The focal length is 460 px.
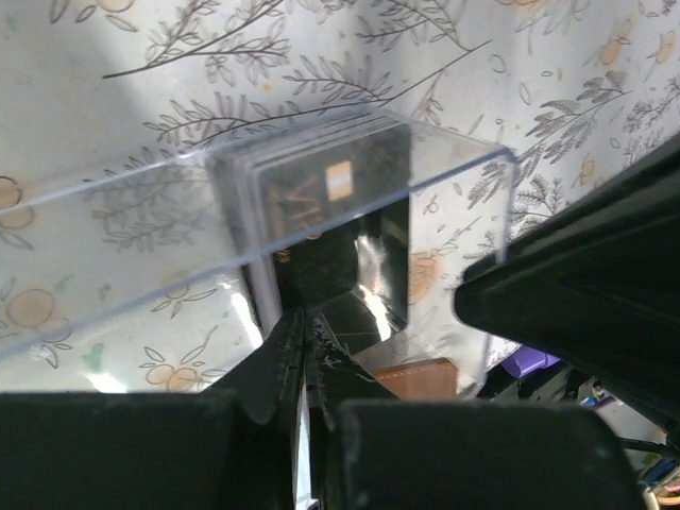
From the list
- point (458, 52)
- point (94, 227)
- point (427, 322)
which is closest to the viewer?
point (94, 227)

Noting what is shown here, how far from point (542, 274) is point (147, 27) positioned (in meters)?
0.120

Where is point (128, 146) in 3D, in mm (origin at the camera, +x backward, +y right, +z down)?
(-124, -59, -31)

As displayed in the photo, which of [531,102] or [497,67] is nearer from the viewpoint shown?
[497,67]

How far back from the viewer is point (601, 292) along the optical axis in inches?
4.48

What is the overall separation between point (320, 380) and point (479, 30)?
5.89 inches

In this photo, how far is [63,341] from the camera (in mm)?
139

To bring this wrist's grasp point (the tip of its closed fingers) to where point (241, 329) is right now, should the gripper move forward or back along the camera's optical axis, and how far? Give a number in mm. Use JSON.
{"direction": "forward", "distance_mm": 28}

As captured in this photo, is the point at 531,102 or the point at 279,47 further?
the point at 531,102

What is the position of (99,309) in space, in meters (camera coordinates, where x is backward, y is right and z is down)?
(-0.140, -0.077, 0.017)

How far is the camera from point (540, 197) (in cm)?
24.6

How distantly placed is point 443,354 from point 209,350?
14.5 cm

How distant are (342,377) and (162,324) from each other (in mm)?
93

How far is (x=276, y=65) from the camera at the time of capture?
137 mm

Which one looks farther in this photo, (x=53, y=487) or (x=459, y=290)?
(x=459, y=290)

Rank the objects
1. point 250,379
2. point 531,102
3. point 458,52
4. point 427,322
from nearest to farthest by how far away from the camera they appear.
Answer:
point 250,379 < point 458,52 < point 531,102 < point 427,322

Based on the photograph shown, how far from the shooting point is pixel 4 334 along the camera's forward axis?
0.418 ft

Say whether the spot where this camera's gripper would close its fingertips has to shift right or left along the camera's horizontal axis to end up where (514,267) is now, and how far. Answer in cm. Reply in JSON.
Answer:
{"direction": "right", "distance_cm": 5.9}

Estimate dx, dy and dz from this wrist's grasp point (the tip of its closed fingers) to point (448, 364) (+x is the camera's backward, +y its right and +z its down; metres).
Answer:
(-0.058, 0.061, 0.029)

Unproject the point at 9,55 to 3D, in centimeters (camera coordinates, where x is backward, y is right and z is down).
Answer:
(-10.1, -7.7, -4.7)

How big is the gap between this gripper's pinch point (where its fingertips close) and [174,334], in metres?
0.049

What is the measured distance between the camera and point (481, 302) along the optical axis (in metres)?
0.135

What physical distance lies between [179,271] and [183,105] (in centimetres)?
5.4

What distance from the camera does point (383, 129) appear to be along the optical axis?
160mm

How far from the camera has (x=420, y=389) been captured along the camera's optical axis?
20.5cm

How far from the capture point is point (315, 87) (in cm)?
14.8

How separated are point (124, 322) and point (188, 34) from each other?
9.2cm
